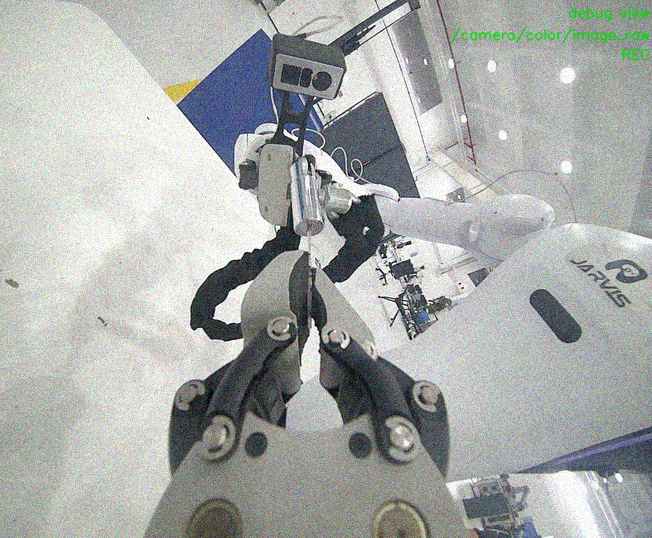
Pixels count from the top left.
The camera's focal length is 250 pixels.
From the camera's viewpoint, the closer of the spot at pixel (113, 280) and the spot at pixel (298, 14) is the spot at pixel (113, 280).
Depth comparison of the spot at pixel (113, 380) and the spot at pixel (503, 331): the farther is the spot at pixel (503, 331).
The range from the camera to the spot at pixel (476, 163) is six thousand one hundred ten millimetres.
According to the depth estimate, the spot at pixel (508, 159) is five thousand one hundred eighty-eight millimetres from the camera.
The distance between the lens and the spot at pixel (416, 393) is seventy-four millimetres.
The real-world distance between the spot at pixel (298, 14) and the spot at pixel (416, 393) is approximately seven thousand one hundred nineteen millimetres.
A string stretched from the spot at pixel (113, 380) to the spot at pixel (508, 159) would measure seven thousand two hundred forty-three millimetres.
